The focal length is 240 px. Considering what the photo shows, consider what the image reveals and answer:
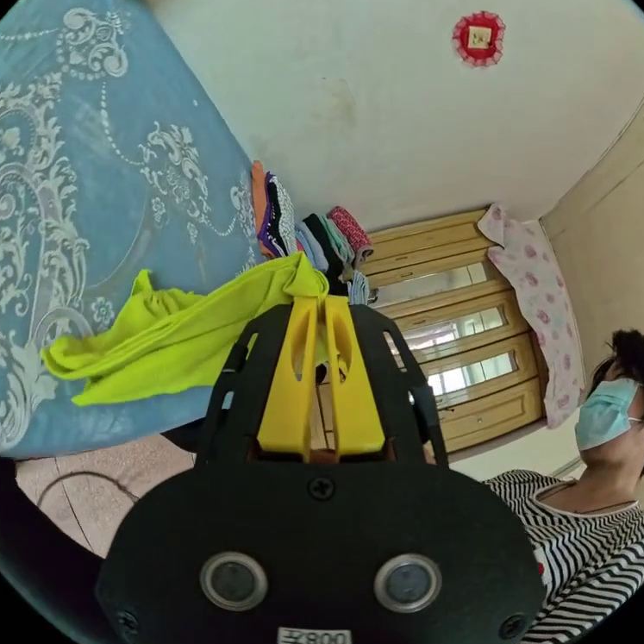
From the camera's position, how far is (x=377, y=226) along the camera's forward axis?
6.629ft

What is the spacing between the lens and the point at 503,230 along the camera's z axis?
178.1cm

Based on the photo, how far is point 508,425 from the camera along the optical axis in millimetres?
1679

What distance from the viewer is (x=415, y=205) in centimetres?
179.2

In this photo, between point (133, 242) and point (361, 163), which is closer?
point (133, 242)

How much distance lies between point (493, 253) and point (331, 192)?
1540mm

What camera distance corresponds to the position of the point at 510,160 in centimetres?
123.2

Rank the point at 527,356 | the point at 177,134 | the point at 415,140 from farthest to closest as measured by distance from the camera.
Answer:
the point at 527,356 → the point at 415,140 → the point at 177,134

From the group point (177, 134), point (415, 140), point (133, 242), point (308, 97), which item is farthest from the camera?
point (415, 140)

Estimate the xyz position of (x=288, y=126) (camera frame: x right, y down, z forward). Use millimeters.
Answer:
(-156, -903, 888)

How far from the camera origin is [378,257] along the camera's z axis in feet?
6.621

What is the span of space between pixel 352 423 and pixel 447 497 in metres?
0.034

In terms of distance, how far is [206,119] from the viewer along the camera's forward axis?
1.995ft

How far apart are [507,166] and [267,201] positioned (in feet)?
6.045

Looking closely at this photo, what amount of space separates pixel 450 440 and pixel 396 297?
1.345 m

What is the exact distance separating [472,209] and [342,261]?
156.4 centimetres

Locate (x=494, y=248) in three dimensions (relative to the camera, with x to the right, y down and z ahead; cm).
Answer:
(156.8, -63.8, 179.6)

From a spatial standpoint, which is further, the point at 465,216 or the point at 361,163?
the point at 465,216

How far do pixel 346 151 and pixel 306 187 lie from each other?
343 mm

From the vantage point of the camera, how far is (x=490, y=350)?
5.918 feet

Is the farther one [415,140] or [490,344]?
[490,344]

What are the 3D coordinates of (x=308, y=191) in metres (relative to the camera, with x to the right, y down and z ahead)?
(-0.087, -0.824, 1.396)

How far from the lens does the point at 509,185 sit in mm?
1563
